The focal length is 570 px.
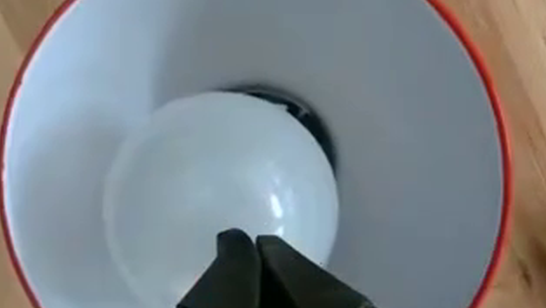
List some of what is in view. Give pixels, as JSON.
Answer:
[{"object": "lightbulb", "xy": [221, 195]}]

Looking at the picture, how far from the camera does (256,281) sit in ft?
0.274

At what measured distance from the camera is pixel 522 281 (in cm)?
27.0

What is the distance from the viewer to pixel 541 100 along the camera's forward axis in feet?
0.863

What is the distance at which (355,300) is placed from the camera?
7.8 cm

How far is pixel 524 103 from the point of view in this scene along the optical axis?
0.863 feet

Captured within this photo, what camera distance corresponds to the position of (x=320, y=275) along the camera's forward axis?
0.283 ft
